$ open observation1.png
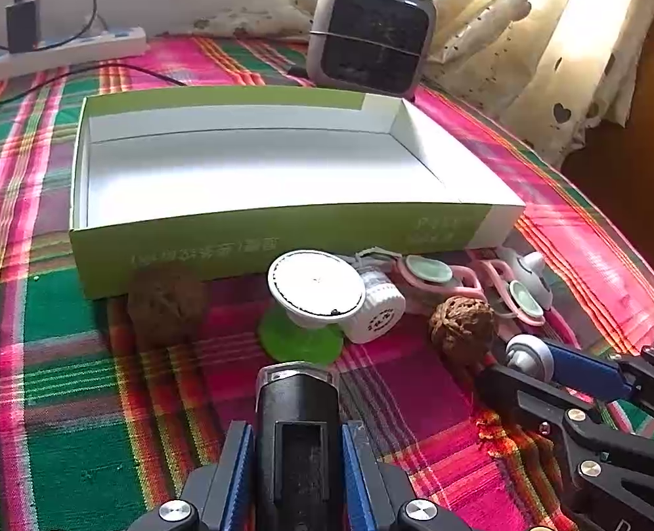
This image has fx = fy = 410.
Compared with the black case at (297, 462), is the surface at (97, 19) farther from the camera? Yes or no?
yes
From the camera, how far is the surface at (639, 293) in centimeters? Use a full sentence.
Seen from the camera, the surface at (639, 293) lies at a depth of 28.8 cm.
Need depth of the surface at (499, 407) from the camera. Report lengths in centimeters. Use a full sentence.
Seen from the camera, the surface at (499, 407) lies at a depth of 15.3 cm.
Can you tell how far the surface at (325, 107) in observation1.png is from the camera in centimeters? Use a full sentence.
The depth at the surface at (325, 107) in observation1.png is 29.2 cm.
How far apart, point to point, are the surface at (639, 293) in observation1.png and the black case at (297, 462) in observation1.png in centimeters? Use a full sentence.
The black case at (297, 462) in observation1.png lies at a distance from the surface at (639, 293) in observation1.png of about 35.1 cm.
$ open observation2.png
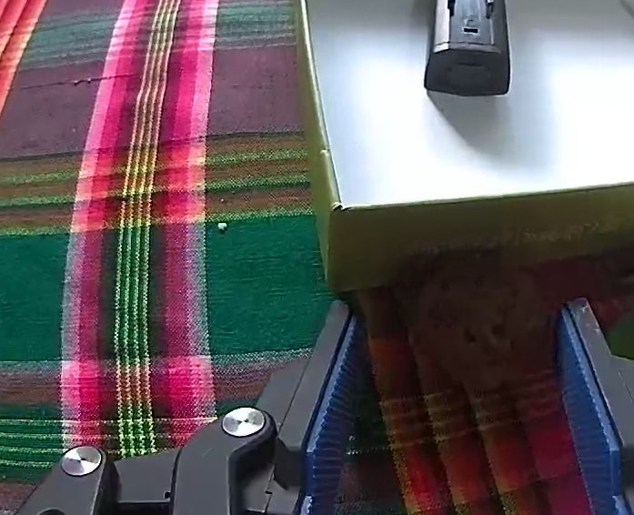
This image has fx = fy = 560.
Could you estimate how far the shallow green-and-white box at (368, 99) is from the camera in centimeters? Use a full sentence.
The shallow green-and-white box at (368, 99) is at a depth of 16.5 cm.
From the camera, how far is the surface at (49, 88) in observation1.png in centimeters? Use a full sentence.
The distance from the camera to the surface at (49, 88) in observation1.png is 30.0 cm.
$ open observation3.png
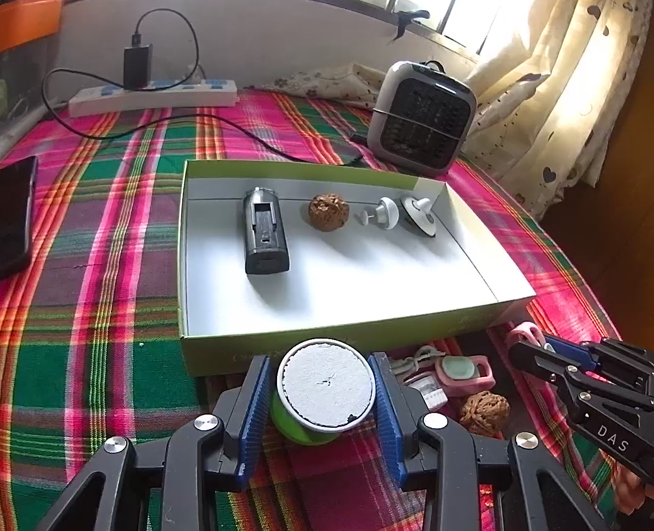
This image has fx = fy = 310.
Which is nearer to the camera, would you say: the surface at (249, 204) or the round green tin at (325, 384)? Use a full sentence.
The nearer to the camera, of the surface at (249, 204) and the round green tin at (325, 384), is the round green tin at (325, 384).
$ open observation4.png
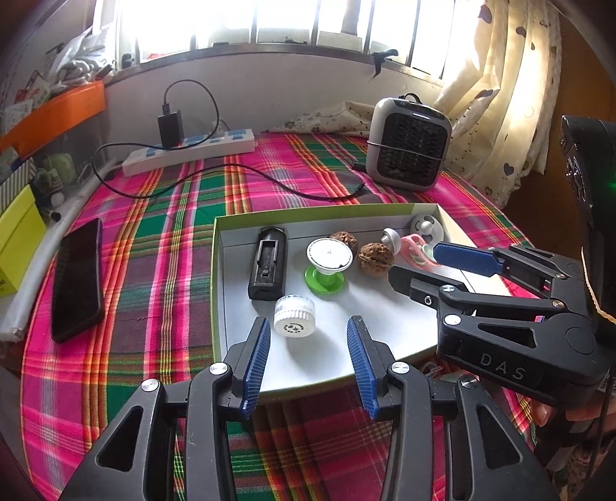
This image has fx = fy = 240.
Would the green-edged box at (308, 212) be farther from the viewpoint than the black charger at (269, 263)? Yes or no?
yes
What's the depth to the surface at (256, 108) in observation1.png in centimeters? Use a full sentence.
Along the camera's viewing axis, the surface at (256, 108) in observation1.png is 26.9 cm out.
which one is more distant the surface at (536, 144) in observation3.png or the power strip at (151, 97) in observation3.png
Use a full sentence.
Comparing the surface at (536, 144) in observation3.png with the power strip at (151, 97) in observation3.png, the object at greater depth is the surface at (536, 144) in observation3.png.
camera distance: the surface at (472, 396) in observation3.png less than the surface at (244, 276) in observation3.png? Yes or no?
yes
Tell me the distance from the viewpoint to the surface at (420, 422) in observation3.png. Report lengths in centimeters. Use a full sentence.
The surface at (420, 422) in observation3.png is at a depth of 7.6 cm.
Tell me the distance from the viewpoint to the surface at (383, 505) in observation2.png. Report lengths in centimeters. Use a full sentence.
Seen from the camera, the surface at (383, 505) in observation2.png lies at a depth of 11.4 cm.
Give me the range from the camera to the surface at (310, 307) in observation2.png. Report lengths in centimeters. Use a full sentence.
The surface at (310, 307) in observation2.png has a depth from the camera of 13.6 cm.
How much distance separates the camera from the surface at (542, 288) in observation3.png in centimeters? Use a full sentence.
The camera is separated from the surface at (542, 288) in observation3.png by 28.4 cm.
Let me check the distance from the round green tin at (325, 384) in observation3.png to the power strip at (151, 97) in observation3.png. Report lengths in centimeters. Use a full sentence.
The segment joining the round green tin at (325, 384) in observation3.png and the power strip at (151, 97) in observation3.png has a length of 43.2 cm.
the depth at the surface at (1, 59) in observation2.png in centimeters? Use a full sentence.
The surface at (1, 59) in observation2.png lies at roughly 17.6 cm from the camera.
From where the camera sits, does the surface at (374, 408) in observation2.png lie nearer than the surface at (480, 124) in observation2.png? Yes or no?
yes
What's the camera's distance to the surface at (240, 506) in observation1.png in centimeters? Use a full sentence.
The surface at (240, 506) in observation1.png is at a depth of 8.0 cm.
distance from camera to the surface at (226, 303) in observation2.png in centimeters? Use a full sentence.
The surface at (226, 303) in observation2.png lies at roughly 13.7 cm from the camera.
